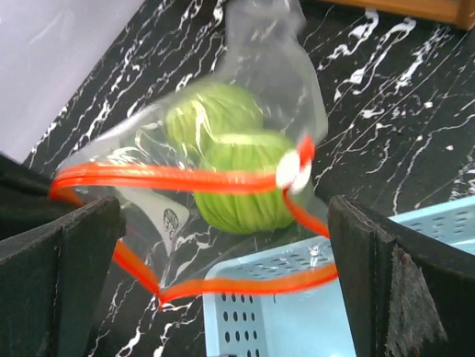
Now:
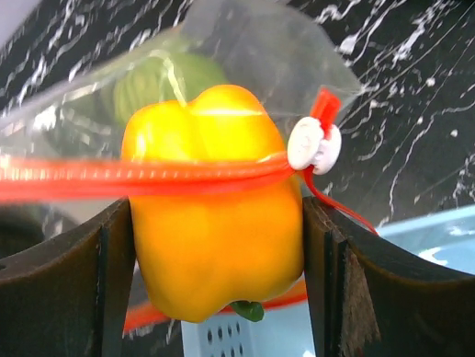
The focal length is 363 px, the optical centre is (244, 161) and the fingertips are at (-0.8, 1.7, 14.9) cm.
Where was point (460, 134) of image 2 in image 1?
[455, 148]
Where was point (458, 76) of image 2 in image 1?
[453, 99]
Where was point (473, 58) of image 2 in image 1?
[465, 82]
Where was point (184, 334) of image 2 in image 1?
[205, 311]
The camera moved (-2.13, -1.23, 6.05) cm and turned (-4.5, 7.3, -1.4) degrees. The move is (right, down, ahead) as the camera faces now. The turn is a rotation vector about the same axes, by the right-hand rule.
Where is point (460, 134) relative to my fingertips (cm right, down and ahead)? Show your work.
Same point in image 1: (455, 148)
Lens distortion: small
Corrected for the turn = (455, 148) rotated by (4.5, -7.3, 1.4) degrees = (399, 125)
Parallax in x = 399 − 460 = -61 px
Pixels from centre = 399 − 244 = 155 px
Depth = (focal length × move right − pixels from centre × move ahead) ÷ parallax = (363 × (-2.13) − 155 × 6.05) ÷ (-61) = (-773.19 − 937.75) ÷ (-61) = -1710.94 ÷ (-61) = 28.0 cm
Right of the camera ≈ 16.9 cm
Down from the camera ≈ -2.1 cm
From the fingertips = (right, down, depth) − fingertips = (16.9, -2.1, 28.0) − (-0.8, 1.7, 14.9) = (17.7, -3.8, 13.1) cm
If I closed now, would that point be between the fingertips? no
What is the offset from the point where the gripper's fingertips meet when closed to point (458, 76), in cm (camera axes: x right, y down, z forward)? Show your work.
Same point in image 1: (453, 99)
Lens distortion: small
Corrected for the turn = (453, 99) rotated by (4.5, -7.3, 1.4) degrees = (400, 78)
Parallax in x = 400 − 458 = -58 px
Pixels from centre = 400 − 244 = 156 px
Depth = (focal length × move right − pixels from centre × move ahead) ÷ parallax = (363 × (-2.13) − 156 × 6.05) ÷ (-58) = (-773.19 − 943.8) ÷ (-58) = -1716.99 ÷ (-58) = 29.6 cm
Right of the camera ≈ 17.7 cm
Down from the camera ≈ -7.0 cm
From the fingertips = (right, down, depth) − fingertips = (17.7, -7.0, 29.6) − (-0.8, 1.7, 14.9) = (18.5, -8.7, 14.7) cm
If I closed now, would that point be between the fingertips? no
